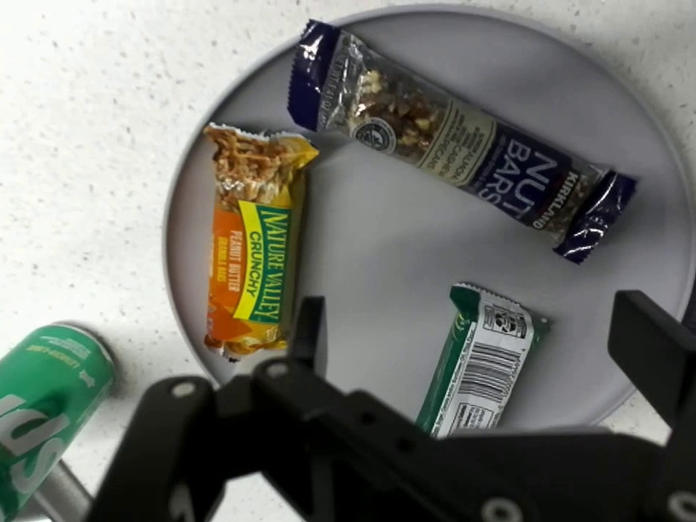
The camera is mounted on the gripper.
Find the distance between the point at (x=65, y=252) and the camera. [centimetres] Approximately 29.9 centimetres.
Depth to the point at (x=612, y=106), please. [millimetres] 227 millimetres.
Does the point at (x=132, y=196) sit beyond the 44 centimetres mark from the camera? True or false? False.
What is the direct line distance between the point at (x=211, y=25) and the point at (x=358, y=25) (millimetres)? My estimate is 68 millimetres.
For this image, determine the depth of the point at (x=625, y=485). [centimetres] Its depth is about 8.0 centimetres.
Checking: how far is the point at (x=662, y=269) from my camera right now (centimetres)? Depth: 25.8 centimetres.
